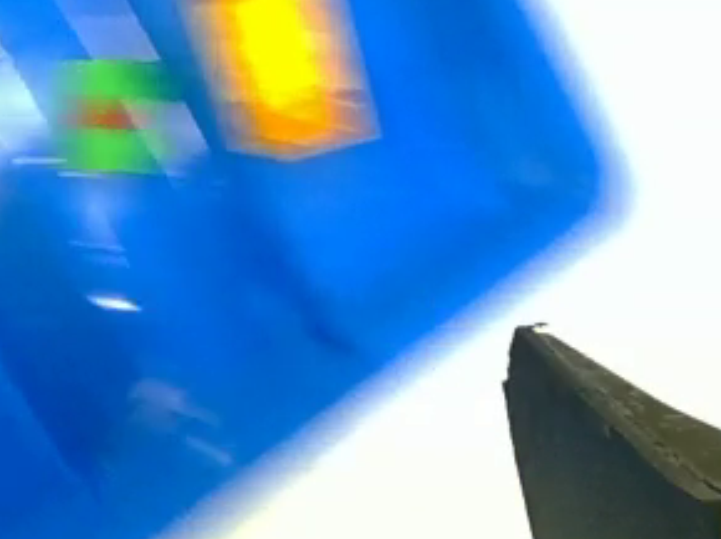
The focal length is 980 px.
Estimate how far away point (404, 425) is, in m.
0.35
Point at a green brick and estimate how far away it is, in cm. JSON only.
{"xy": [108, 113], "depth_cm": 28.2}
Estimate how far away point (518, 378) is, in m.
0.14
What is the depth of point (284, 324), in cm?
33.0
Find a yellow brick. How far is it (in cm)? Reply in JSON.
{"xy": [277, 45], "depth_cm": 30.7}
